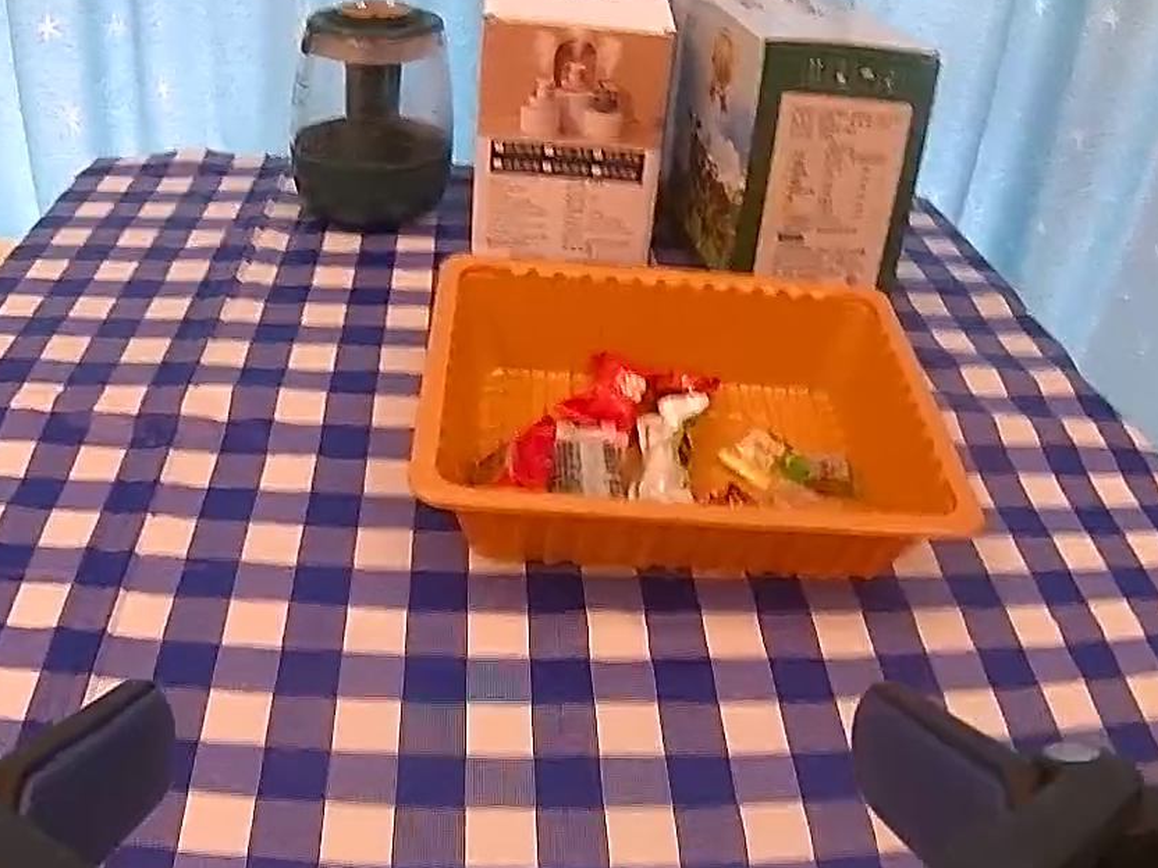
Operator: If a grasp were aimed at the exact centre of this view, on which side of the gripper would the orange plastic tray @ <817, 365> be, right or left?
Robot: Right.
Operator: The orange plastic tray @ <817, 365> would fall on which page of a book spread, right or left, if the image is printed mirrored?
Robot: Left.
